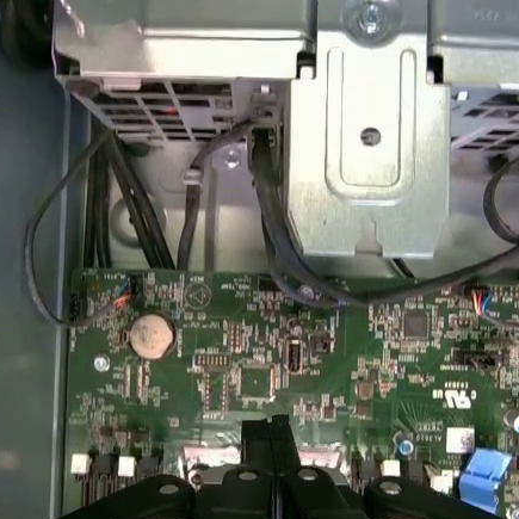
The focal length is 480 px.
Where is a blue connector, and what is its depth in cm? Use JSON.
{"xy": [482, 476], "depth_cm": 21.4}
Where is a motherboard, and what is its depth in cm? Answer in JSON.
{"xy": [387, 388], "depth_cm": 21.9}
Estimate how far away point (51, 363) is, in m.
0.211
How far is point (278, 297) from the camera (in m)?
0.221
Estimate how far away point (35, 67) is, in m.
0.180
